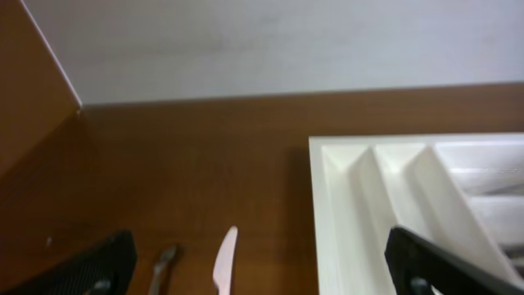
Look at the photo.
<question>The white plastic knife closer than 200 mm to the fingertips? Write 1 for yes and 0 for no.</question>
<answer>0</answer>
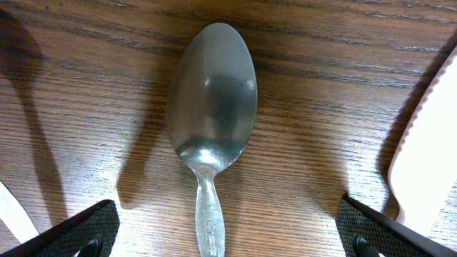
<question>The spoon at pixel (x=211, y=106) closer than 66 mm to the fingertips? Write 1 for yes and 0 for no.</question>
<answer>1</answer>
